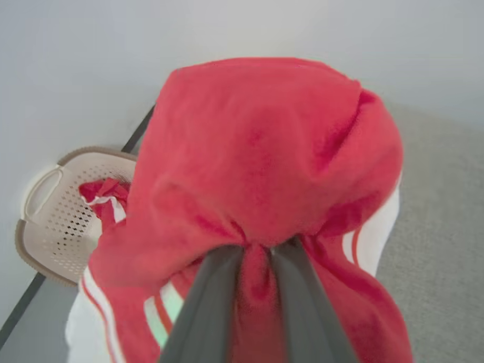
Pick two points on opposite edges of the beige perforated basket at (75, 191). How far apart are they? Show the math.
Actual span ≈ 25.2 cm
Edge pixels: (35, 270), (99, 146)
Span in the image = √((99 - 35)² + (270 - 146)²) = 140 px
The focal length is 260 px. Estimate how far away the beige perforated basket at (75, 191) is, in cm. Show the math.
Distance = focal length · actual span / span in the image = 260 · 25.2 / 140 = 46.8 cm
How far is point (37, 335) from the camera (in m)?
0.51
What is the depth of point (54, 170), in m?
0.49
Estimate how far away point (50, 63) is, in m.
0.41
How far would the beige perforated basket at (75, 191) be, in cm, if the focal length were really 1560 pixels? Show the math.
Distance = focal length · actual span / span in the image = 1560 · 25.2 / 140 = 280.8 cm
